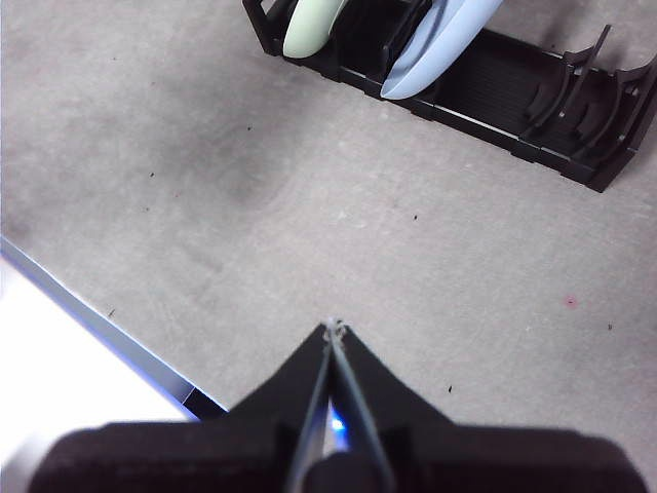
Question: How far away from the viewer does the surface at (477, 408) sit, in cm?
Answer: ~41 centimetres

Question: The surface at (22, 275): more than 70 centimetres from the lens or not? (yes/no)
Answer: No

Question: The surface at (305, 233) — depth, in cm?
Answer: ~48 centimetres

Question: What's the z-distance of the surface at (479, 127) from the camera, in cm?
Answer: ~47 centimetres

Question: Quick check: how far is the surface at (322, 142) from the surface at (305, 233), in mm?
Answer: ~107 millimetres

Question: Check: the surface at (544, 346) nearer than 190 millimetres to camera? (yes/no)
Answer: No

